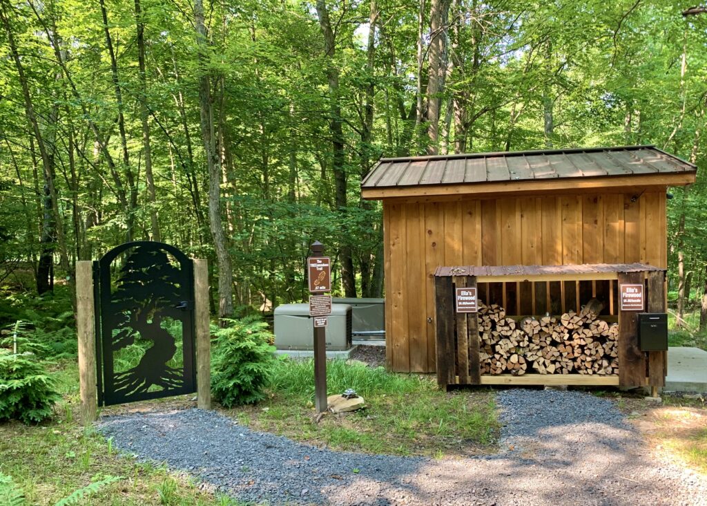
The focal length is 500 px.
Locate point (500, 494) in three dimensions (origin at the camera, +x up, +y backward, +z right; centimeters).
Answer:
(-150, -311, 91)

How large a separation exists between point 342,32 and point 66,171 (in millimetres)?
8767

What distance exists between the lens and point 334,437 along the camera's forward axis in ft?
14.2

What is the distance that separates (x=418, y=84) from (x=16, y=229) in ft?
31.7

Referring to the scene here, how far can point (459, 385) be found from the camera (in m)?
6.09

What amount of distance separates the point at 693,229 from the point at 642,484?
11.7 meters

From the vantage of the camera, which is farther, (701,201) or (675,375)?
(701,201)

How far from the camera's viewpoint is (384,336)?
9.21 meters

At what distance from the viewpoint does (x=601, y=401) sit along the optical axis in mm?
5273

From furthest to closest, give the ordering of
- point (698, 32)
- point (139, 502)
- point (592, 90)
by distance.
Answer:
1. point (592, 90)
2. point (698, 32)
3. point (139, 502)

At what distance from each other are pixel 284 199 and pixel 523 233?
332 inches

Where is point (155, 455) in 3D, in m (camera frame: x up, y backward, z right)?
(-1.49, -3.70, -1.46)

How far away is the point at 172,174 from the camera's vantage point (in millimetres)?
13820

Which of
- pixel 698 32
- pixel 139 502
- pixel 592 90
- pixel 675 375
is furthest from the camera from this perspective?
pixel 592 90

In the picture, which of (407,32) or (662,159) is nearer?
(662,159)

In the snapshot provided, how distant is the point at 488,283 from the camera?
611 centimetres

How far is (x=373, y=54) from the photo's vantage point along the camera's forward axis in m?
13.0

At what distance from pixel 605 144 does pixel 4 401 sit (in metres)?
16.8

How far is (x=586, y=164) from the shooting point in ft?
21.0

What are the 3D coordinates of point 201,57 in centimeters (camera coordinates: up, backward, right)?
(363, -931, -283)

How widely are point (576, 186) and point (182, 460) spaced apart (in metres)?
5.03

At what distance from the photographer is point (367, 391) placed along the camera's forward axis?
5820 mm
